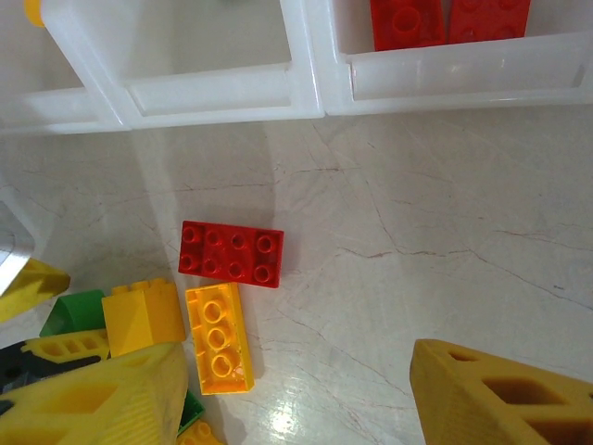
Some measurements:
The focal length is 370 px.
Input: Which side, right or left, should the arm veer to deliberately nudge the green lego seen at (77, 312)?
Output: Left
Input: If the image were mistakenly rotated 180 degrees, which side of centre would the green lego seen at (77, 312) land on, right or left?
Output: Right
Input: Which way should the wrist camera pan, left or right, to push the yellow brick seen at (143, 311) out of the image soonest?
Output: Right
